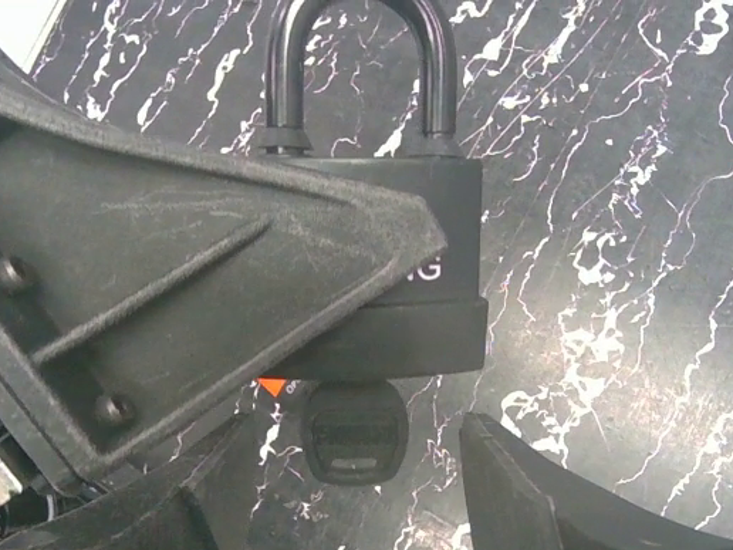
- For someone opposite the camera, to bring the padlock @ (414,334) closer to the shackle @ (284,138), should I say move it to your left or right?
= right
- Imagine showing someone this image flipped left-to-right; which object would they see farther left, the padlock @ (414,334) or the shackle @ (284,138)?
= the padlock
